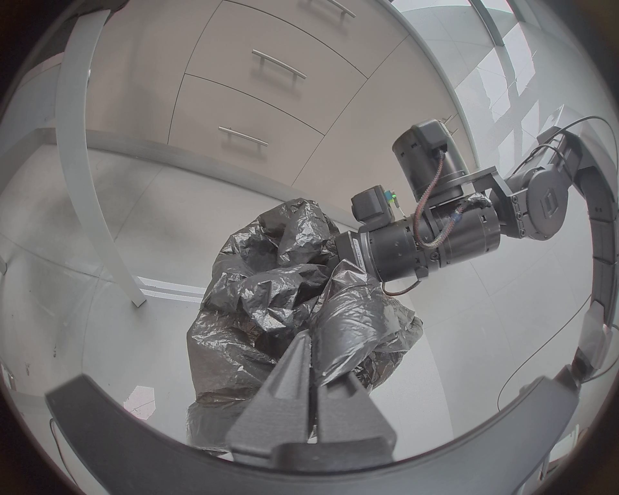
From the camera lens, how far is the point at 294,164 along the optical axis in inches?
21.16

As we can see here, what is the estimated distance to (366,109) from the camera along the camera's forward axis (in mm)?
412

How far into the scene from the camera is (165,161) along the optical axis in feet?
1.478

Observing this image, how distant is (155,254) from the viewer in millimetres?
308

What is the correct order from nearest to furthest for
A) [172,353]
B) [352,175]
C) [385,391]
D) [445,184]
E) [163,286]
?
[445,184]
[172,353]
[163,286]
[385,391]
[352,175]

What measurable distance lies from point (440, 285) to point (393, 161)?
684mm

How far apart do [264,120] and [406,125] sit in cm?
48.3

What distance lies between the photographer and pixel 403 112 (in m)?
0.421

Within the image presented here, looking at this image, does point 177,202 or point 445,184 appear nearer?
point 445,184

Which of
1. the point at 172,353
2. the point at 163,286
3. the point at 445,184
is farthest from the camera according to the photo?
the point at 163,286

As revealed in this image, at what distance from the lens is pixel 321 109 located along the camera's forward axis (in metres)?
0.402

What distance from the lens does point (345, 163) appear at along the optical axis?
0.567m

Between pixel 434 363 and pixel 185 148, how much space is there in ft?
4.608

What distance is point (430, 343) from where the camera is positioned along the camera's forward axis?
704mm

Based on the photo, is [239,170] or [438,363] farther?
[438,363]

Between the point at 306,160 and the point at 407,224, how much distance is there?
495 millimetres

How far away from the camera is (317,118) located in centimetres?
42.3

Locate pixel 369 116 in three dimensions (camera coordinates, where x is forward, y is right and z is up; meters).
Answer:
(0.431, 0.195, 0.423)

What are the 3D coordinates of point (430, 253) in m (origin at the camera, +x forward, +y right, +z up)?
(0.125, 0.105, -0.005)

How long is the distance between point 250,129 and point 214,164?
7.63 inches

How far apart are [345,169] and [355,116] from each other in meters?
0.195

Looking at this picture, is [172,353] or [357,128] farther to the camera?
[357,128]

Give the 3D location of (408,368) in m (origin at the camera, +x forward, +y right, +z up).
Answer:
(0.530, 0.411, -0.496)
